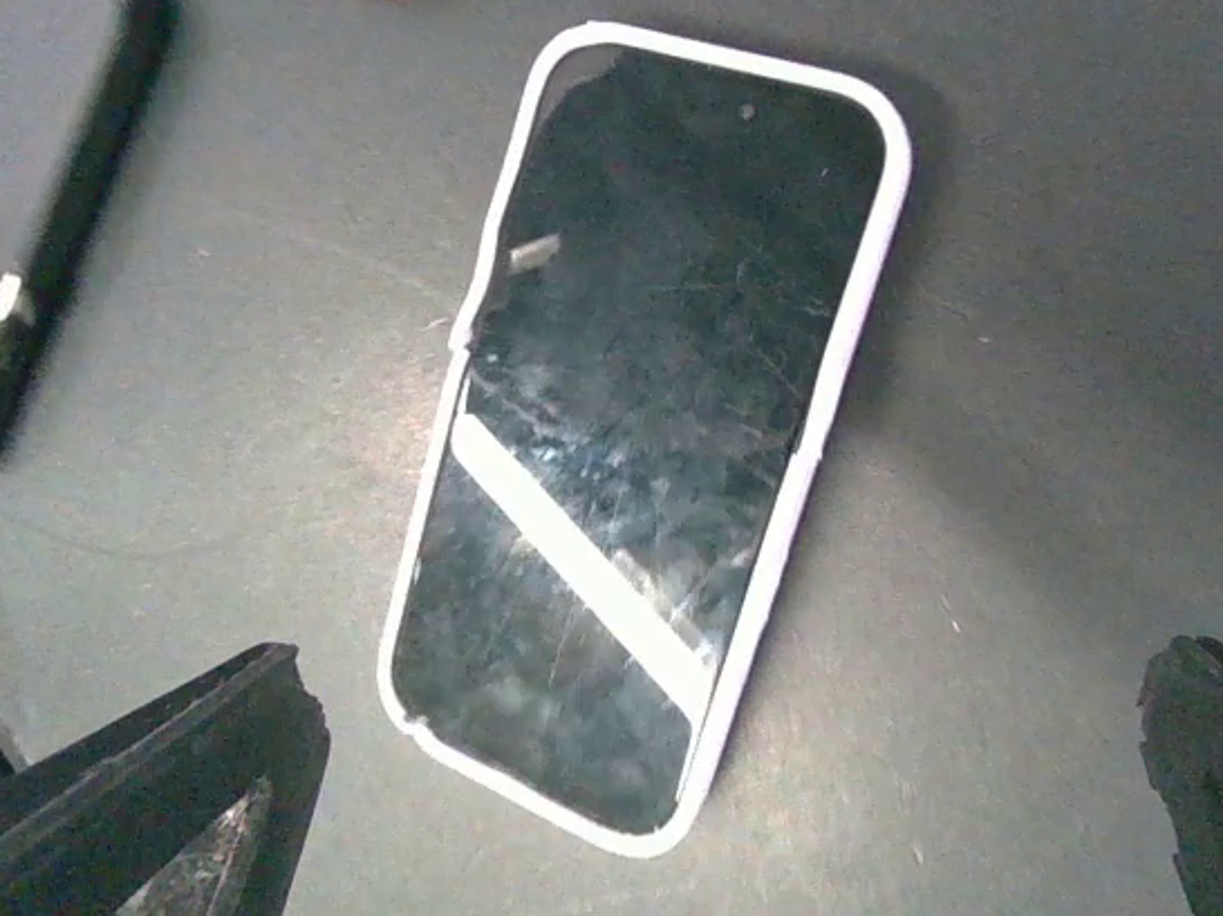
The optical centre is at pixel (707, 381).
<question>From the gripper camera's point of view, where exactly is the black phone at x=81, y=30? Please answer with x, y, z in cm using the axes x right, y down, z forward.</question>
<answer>(-15.8, -8.8, 21.8)</answer>
